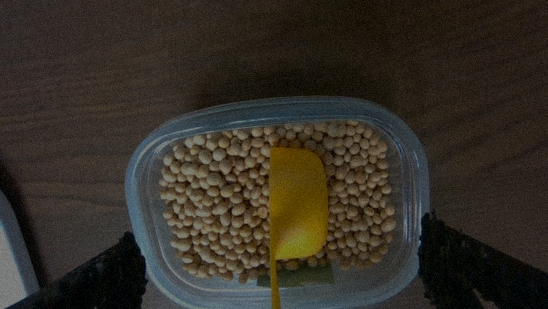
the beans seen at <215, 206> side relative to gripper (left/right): Left
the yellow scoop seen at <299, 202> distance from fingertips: 56 millimeters
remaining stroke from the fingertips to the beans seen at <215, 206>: 64 millimeters
